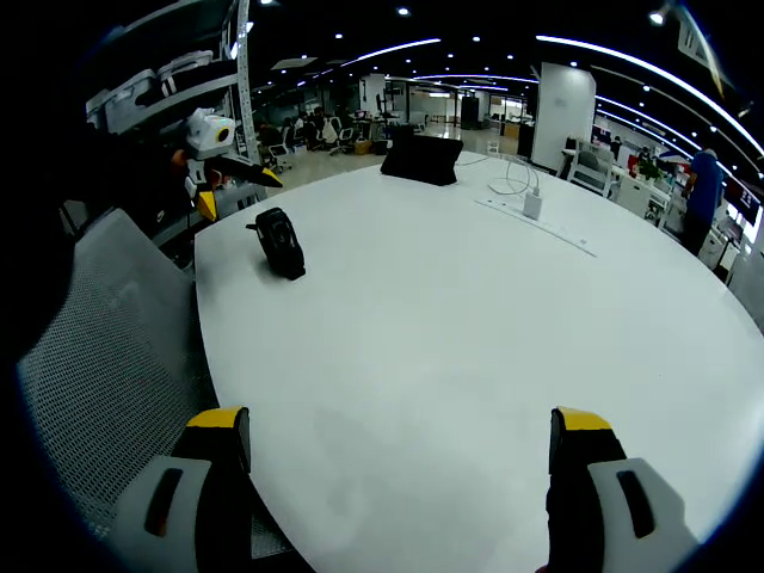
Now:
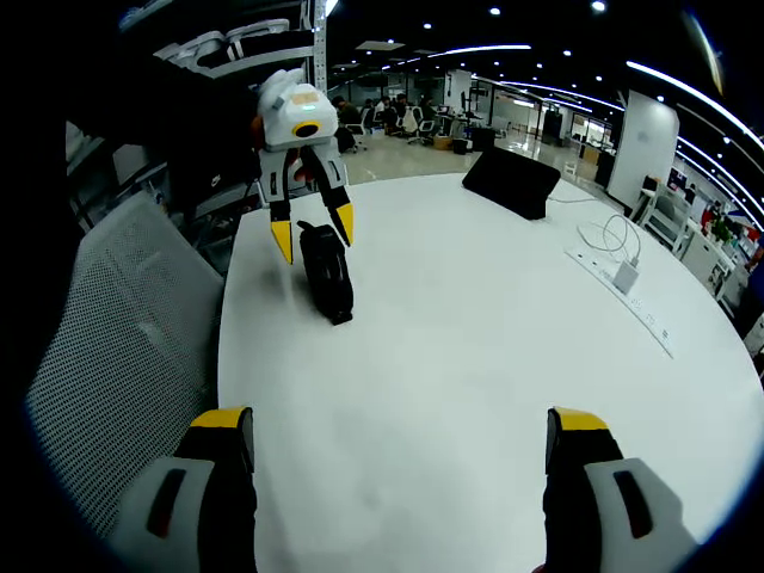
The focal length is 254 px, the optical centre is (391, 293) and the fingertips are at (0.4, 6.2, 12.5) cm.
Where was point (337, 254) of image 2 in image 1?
[286, 224]
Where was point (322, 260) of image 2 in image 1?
[277, 229]
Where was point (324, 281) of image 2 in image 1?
[280, 246]
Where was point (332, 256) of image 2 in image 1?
[283, 225]
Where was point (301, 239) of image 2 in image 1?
[258, 222]
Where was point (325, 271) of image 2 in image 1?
[279, 237]
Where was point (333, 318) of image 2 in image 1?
[289, 275]
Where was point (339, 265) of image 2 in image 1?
[289, 232]
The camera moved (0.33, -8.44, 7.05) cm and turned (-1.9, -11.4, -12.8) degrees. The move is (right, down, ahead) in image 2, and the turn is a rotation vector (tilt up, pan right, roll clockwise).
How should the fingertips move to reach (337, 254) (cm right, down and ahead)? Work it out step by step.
Same point in image 1: (286, 224)
Lens distortion: too large to triangulate
Depth by eye ~ 26.2 cm
Right of the camera ~ -5.8 cm
Down from the camera ~ -4.1 cm
Offset = (right, down, depth) - fingertips = (-5.8, -4.1, 26.2) - (0.4, 6.2, 12.5) = (-6.2, -10.3, 13.7) cm
Between the fingers? no
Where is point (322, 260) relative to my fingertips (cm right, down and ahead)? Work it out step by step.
Same point in image 1: (277, 229)
Lens distortion: too large to triangulate
Depth by eye ~ 25.5 cm
Right of the camera ~ -7.1 cm
Down from the camera ~ -3.4 cm
Offset = (right, down, depth) - fingertips = (-7.1, -3.4, 25.5) - (0.4, 6.2, 12.5) = (-7.5, -9.6, 13.0) cm
Between the fingers? no
